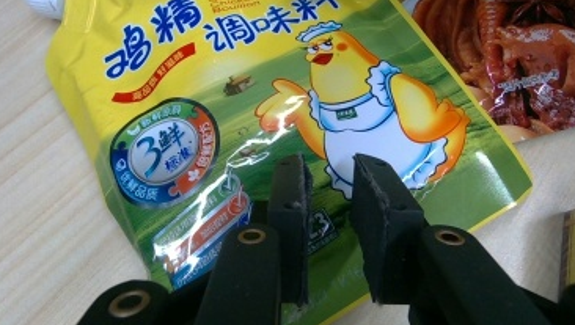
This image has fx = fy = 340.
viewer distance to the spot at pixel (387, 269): 7.3 cm
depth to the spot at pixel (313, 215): 10.2 cm
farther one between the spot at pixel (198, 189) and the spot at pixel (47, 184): the spot at pixel (47, 184)
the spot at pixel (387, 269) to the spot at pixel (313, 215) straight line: 3.3 cm
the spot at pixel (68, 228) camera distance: 13.8 cm
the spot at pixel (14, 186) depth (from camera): 14.7 cm
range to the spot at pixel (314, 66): 12.9 cm
